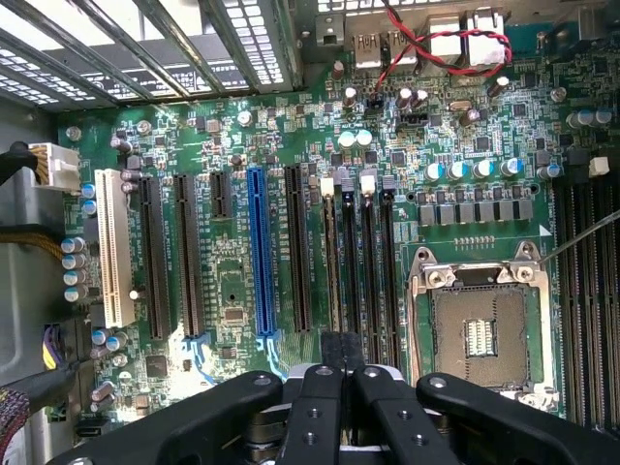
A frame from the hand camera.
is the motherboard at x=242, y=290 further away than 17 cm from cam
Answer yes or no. Yes
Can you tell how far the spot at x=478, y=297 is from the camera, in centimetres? 20.7 cm
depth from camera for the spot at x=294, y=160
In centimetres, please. 21.4 cm
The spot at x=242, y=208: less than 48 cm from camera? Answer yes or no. Yes
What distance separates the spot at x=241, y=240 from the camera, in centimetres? 21.7 cm
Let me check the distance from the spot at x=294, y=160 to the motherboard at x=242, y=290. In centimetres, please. 7.9 cm
